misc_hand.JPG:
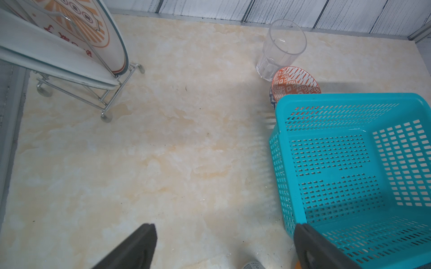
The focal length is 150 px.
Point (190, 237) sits 0.258 m from the camera.
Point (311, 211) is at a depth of 0.309 m.
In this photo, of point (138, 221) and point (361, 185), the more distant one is point (361, 185).
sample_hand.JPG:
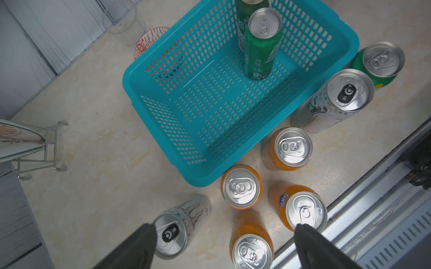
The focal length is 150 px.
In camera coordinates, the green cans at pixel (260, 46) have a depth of 0.252 m.
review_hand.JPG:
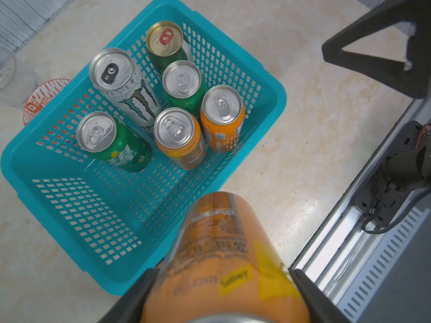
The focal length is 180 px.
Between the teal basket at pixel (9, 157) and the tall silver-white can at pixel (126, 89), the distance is 0.192 m.
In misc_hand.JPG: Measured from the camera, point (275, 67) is 0.329 m away.
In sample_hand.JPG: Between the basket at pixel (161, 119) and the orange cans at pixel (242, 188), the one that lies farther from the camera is the basket.
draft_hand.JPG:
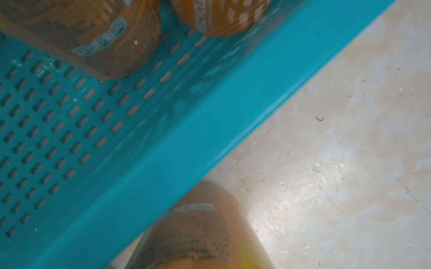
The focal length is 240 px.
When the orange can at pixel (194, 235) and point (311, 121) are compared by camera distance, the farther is point (311, 121).
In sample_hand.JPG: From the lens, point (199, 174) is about 0.253 m away.
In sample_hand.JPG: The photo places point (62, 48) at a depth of 0.436 m.
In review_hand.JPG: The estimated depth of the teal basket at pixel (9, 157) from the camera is 0.251 m.
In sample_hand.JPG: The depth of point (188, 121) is 0.362 m.
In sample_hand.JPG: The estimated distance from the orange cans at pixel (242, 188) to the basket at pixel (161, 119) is 0.194 m.
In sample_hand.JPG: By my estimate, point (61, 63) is 0.445 m from the camera.
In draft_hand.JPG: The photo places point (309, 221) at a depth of 0.163 m.
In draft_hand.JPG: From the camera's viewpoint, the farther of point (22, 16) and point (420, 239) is point (420, 239).
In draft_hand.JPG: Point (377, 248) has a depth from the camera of 0.167 m.
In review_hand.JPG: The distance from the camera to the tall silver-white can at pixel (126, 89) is 0.225 m.
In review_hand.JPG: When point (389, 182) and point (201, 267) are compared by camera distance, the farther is point (389, 182).
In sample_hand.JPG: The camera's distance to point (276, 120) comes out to 0.234 m.
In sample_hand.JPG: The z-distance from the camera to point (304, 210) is 0.204 m.
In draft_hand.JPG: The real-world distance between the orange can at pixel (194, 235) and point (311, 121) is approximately 0.114 m.
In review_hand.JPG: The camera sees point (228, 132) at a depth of 0.255 m.
